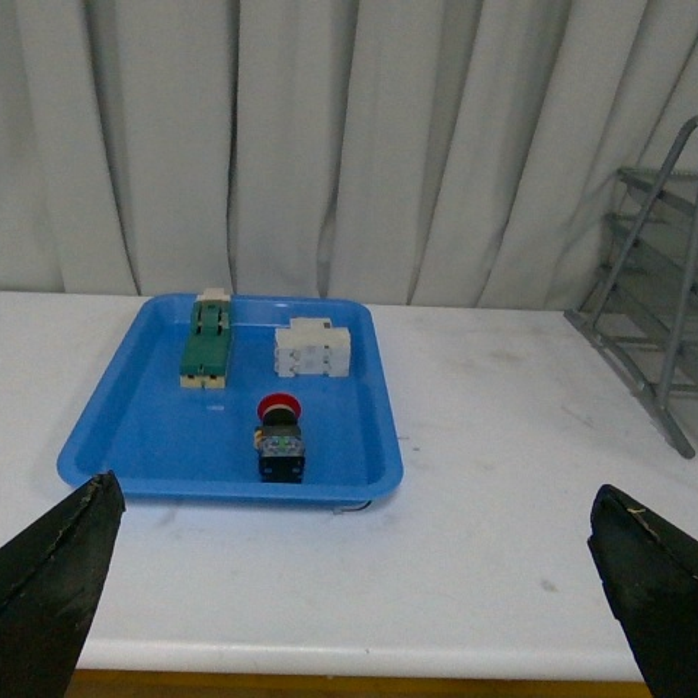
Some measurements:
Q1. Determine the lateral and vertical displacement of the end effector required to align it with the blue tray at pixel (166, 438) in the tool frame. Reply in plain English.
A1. Shift 12.0 cm left and 24.5 cm down.

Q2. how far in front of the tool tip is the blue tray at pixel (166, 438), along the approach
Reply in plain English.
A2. Approximately 32.6 cm.

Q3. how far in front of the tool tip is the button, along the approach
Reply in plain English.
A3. Approximately 29.1 cm.

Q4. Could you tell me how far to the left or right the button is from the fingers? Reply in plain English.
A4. Just about 2.1 cm left.

